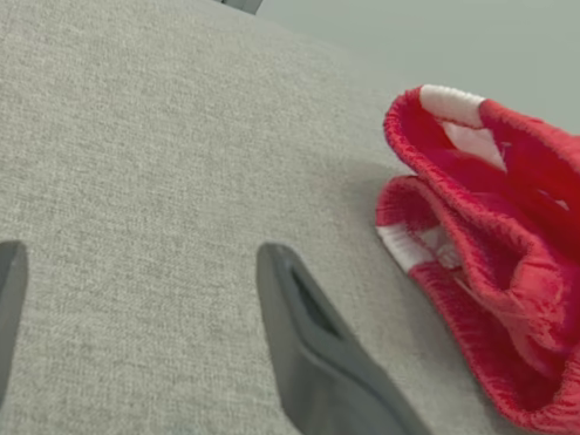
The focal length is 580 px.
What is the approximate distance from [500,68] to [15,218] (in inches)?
29.56

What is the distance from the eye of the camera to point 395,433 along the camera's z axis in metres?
0.07

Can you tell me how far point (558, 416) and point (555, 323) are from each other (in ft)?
0.09

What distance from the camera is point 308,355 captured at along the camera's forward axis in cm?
8.2

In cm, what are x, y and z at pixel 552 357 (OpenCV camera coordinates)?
(7.3, 4.0, 18.8)

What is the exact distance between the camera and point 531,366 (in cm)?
19.7

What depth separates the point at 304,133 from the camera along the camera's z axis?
260 mm

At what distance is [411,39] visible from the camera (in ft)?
2.42

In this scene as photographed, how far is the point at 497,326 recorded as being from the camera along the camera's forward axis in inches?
8.22

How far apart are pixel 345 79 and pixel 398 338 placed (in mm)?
180

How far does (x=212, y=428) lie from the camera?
13.9cm

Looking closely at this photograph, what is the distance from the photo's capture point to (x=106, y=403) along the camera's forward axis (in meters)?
0.13

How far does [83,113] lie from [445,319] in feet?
0.47

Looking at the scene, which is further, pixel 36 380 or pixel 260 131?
pixel 260 131

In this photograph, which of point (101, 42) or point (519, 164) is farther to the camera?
point (101, 42)

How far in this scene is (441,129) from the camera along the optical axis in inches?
8.81

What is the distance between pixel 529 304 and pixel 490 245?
0.089 ft

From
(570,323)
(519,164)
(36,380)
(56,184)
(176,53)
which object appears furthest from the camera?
(176,53)

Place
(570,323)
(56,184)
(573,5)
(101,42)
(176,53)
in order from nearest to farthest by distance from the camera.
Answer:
1. (56,184)
2. (570,323)
3. (101,42)
4. (176,53)
5. (573,5)

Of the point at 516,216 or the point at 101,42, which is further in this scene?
the point at 101,42

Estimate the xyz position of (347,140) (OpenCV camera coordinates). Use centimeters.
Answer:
(2.4, -3.5, 27.5)

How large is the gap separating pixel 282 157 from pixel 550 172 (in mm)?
88

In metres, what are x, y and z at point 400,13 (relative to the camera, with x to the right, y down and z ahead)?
(0.120, -0.232, 0.709)
